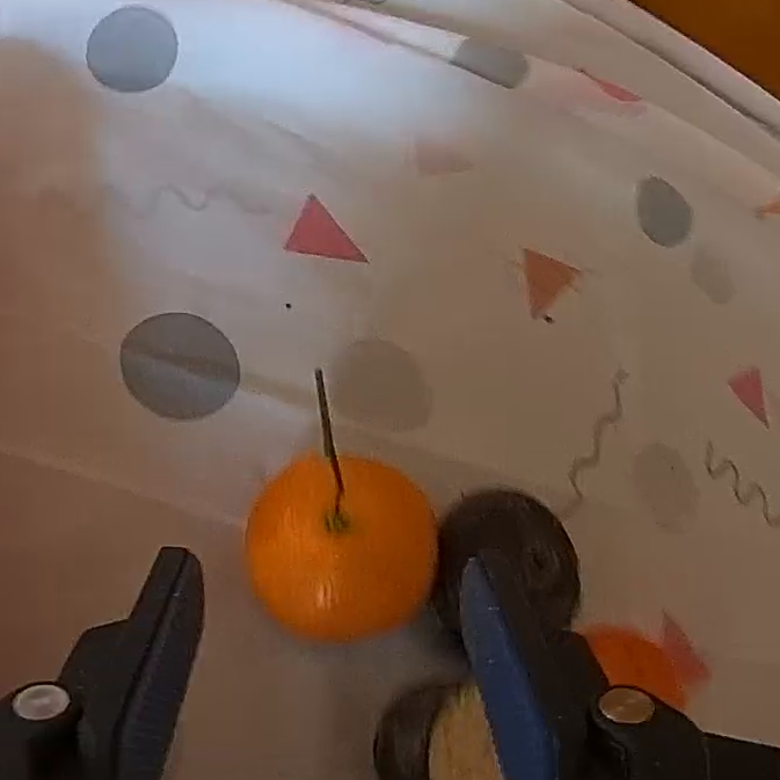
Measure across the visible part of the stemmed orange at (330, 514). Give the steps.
True span ≈ 3.9 cm
Opposite edges: (266, 483), (436, 565)
Span in pixels = √((436 - 266)² + (565 - 483)²) = 189 px
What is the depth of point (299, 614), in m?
0.137
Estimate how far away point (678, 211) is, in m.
0.279
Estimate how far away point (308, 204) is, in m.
0.217
